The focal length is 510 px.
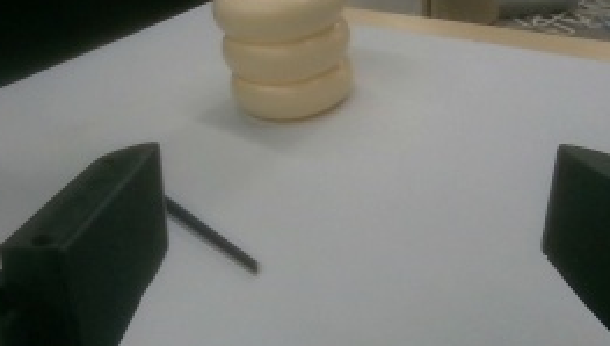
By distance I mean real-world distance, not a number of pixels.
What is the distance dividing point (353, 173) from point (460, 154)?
0.071m

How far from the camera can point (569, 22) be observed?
204.5cm

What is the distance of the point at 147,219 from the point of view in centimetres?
9.2

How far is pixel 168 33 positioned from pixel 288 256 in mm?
423

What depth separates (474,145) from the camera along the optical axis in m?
0.335

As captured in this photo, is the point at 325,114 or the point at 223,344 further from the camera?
the point at 325,114

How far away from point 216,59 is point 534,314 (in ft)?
1.278

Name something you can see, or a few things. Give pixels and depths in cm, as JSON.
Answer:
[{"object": "holder", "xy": [288, 45], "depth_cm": 35.3}]

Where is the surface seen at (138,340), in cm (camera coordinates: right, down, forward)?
(-7.9, 7.8, 24.4)

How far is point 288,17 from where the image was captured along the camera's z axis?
1.115ft

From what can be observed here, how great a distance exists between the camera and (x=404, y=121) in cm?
37.0

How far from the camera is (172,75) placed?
0.494 metres

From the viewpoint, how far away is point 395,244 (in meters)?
0.271

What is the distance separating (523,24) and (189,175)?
2.076 meters

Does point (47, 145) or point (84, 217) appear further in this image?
point (47, 145)

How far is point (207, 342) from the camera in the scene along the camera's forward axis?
23.8 cm

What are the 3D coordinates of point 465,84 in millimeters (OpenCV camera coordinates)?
(130, -72, 404)
